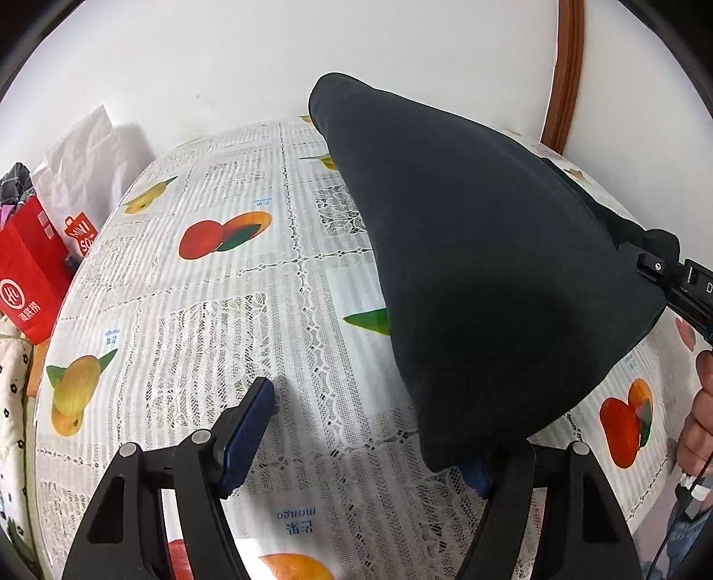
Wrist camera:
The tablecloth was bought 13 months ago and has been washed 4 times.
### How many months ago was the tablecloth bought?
13 months ago

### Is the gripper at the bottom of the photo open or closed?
Open

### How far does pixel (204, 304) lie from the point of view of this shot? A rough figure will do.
Around 15 centimetres

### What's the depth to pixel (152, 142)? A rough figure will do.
Around 36 centimetres

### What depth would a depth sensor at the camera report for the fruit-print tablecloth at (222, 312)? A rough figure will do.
Around 15 centimetres

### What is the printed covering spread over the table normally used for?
It is used to protect and decorate a table.

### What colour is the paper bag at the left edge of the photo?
Red

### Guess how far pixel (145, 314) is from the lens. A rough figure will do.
Around 15 centimetres

